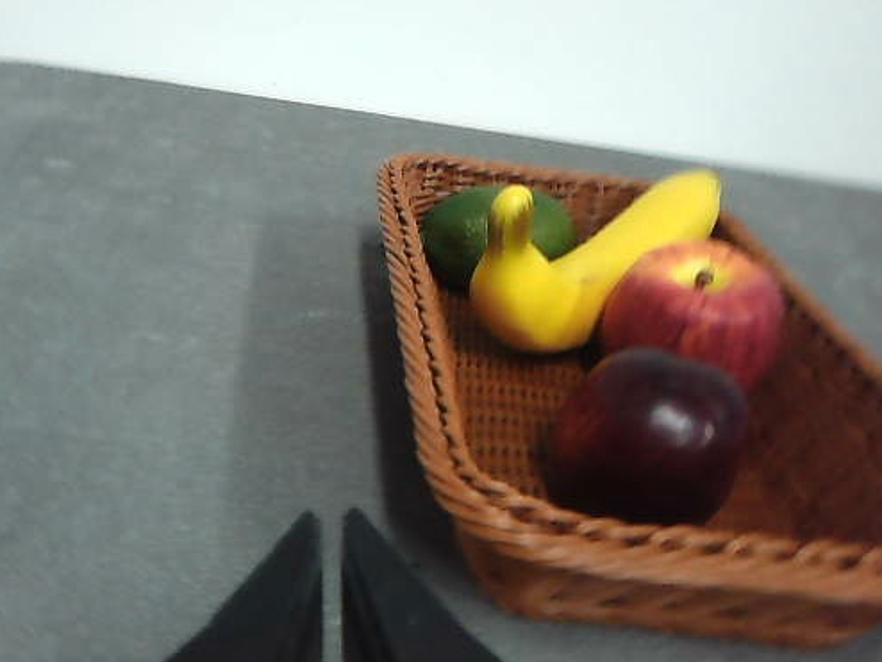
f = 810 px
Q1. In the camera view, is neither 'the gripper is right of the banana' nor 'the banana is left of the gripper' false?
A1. no

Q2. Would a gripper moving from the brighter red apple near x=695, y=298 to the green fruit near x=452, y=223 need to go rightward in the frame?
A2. no

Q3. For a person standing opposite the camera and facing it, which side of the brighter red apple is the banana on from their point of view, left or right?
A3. right

